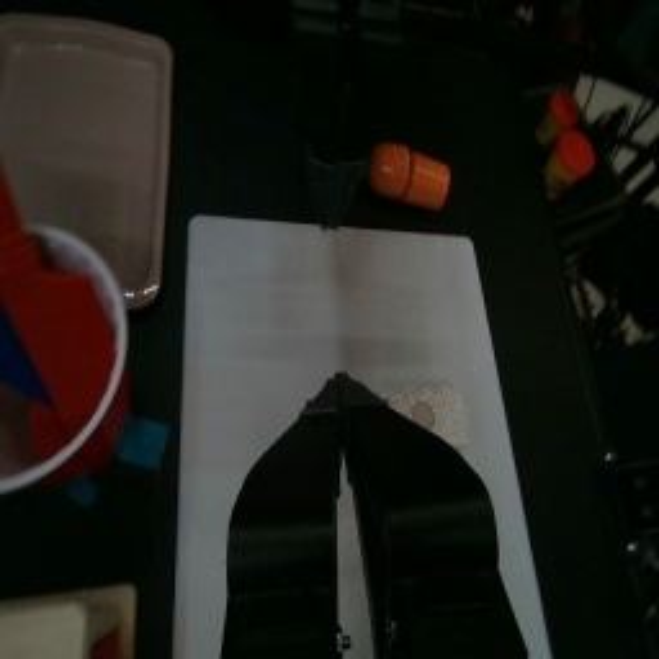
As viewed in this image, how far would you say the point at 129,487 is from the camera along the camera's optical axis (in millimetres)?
281

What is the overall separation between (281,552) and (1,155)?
1.324ft

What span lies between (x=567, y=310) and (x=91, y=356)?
1.408 ft

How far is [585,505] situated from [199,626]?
0.329m

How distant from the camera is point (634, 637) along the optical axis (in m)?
0.330

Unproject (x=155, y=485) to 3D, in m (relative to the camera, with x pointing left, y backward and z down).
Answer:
(0.125, -0.285, 0.081)

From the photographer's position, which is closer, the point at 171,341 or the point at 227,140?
the point at 171,341

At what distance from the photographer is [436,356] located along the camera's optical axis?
36.6 cm

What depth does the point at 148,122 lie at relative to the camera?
1.237 feet

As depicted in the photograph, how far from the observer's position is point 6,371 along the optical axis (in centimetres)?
20.5

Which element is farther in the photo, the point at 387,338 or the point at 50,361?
the point at 387,338

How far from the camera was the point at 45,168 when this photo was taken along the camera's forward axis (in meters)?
0.342

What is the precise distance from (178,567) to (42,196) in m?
0.255

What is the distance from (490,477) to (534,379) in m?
0.094

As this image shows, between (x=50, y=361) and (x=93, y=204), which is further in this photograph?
(x=93, y=204)

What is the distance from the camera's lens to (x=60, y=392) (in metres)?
0.224

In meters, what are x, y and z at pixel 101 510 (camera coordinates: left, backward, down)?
(0.157, -0.274, 0.092)

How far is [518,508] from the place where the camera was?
13.36 inches

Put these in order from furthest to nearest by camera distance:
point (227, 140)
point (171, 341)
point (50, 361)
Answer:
point (227, 140) > point (171, 341) > point (50, 361)

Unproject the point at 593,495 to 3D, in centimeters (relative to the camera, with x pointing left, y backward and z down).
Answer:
(-23.7, -36.1, 11.1)

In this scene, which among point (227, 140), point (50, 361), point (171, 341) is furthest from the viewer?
point (227, 140)

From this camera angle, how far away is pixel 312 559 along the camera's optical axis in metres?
0.070

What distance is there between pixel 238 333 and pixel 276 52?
25.2 centimetres
